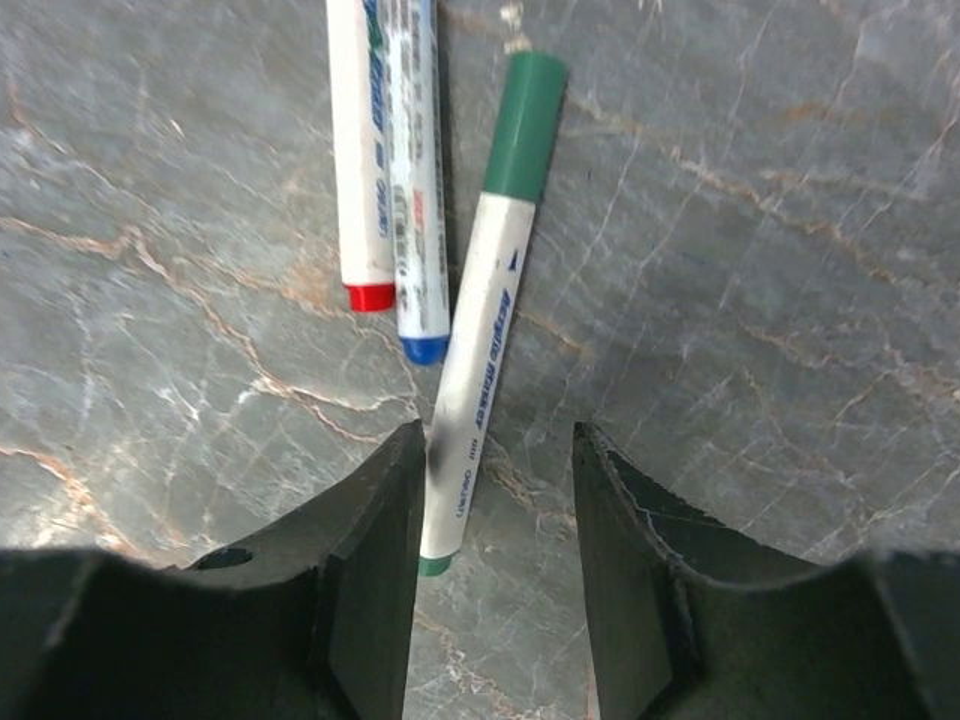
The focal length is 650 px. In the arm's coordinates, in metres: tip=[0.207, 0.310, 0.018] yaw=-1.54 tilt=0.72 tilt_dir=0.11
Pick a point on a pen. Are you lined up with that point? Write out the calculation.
Pen: at (525, 131)
Going straight down, the gripper lands at: (503, 423)
Offset right in the picture ≈ 0.005 m
Offset up in the picture ≈ 0.067 m
Picture right, in the arm's axes = (cos(yaw), sin(yaw)) = (cos(-1.54), sin(-1.54)) = (0.031, -1.000)
Picture up, in the arm's axes = (-sin(yaw), cos(yaw)) = (1.000, 0.031)
Move = offset right * picture right + offset up * picture up = 0.005 * (0.031, -1.000) + 0.067 * (1.000, 0.031) = (0.067, -0.003) m
Target = tip + move = (0.207, 0.310) + (0.067, -0.003) = (0.274, 0.307) m
Distance to move = sqrt(0.067^2 + (-0.003)^2) = 0.067 m
Lined up (within 0.02 m)? 0.067 >= 0.02, so no
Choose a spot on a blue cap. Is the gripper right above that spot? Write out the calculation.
Blue cap: at (423, 348)
Going straight down, the gripper lands at: (503, 423)
Offset right in the picture ≈ -0.017 m
Offset up in the picture ≈ 0.020 m
Picture right, in the arm's axes = (cos(yaw), sin(yaw)) = (cos(-1.54), sin(-1.54)) = (0.031, -1.000)
Picture up, in the arm's axes = (-sin(yaw), cos(yaw)) = (1.000, 0.031)
Move = offset right * picture right + offset up * picture up = -0.017 * (0.031, -1.000) + 0.020 * (1.000, 0.031) = (0.019, 0.018) m
Target = tip + move = (0.207, 0.310) + (0.019, 0.018) = (0.226, 0.328) m
Distance to move = sqrt(0.019^2 + 0.018^2) = 0.026 m
Lined up (within 0.02 m)? 0.026 >= 0.02, so no
